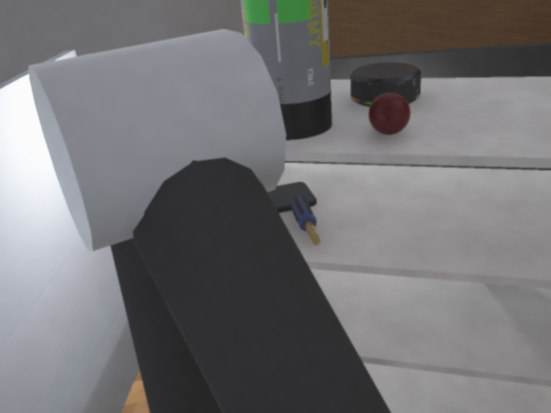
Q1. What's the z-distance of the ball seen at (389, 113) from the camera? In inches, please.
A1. 21.1

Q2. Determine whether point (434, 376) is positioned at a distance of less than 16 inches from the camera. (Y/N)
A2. N

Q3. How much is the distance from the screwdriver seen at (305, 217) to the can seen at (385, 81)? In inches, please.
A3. 7.2

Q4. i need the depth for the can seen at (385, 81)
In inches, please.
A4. 24.6

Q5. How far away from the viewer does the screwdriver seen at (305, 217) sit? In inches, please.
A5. 25.6

